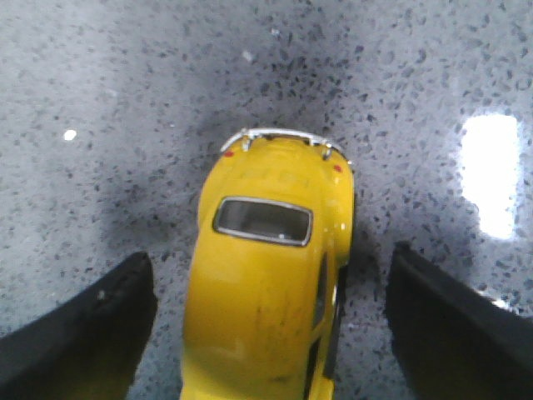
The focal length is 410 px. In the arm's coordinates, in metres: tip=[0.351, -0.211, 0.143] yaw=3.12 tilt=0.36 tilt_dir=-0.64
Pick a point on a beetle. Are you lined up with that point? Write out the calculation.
Beetle: pixel (266, 283)
Going straight down, the gripper lands at: (265, 300)
Error right in the image ~ 0.006 m
Error up in the image ~ 0.013 m
Image right, in the arm's axes = (cos(yaw), sin(yaw)) = (cos(3.12), sin(3.12)) = (-1.000, 0.022)
Image up, in the arm's axes = (-sin(yaw), cos(yaw)) = (-0.022, -1.000)
Move = error right * image right + error up * image up = 0.006 * (-1.000, 0.022) + 0.013 * (-0.022, -1.000) = (-0.006, -0.013) m
New position = tip + move = (0.351, -0.211) + (-0.006, -0.013) = (0.345, -0.224) m
Distance to move = sqrt((-0.006)**2 + (-0.013)**2) = 0.014 m
Lined up (within 0.02 m)? 0.014 < 0.02, so yes
